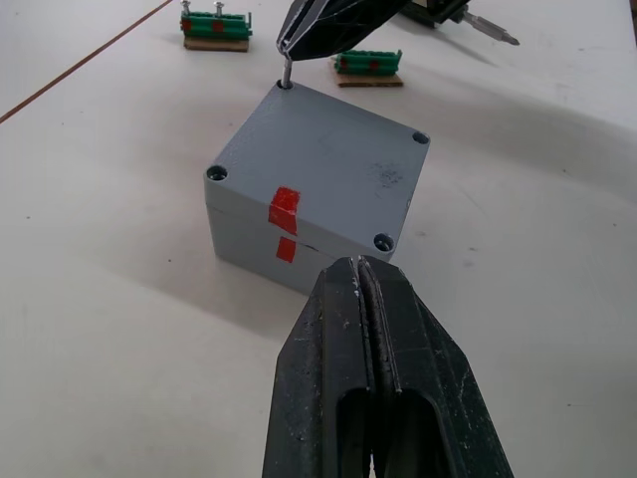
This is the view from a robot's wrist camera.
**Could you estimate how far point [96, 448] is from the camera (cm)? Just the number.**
13.8

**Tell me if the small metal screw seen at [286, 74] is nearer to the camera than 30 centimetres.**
Yes.

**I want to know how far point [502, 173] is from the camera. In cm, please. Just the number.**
25.9

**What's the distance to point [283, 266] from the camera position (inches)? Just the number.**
6.8

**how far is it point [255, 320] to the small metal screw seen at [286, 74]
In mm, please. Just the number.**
114

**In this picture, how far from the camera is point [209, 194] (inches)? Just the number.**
5.9

